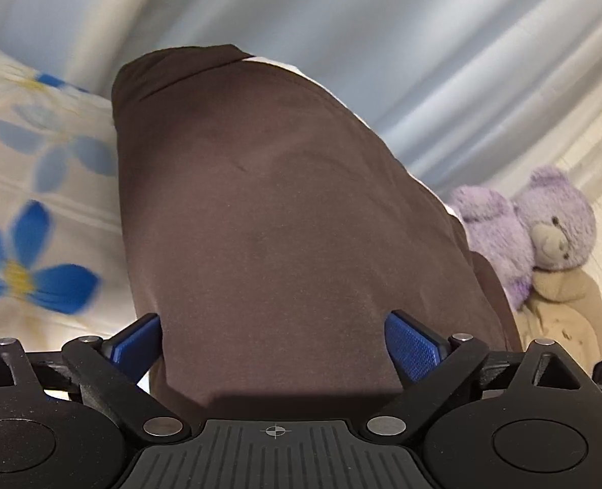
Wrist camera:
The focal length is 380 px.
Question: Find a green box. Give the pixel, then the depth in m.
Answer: not visible

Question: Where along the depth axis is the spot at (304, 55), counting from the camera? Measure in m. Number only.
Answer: 0.445

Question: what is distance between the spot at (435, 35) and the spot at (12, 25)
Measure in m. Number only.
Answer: 0.552

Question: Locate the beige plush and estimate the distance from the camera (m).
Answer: (572, 311), 0.553m

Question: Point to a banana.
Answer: can't see any banana

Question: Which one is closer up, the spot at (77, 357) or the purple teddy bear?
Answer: spot at (77, 357)

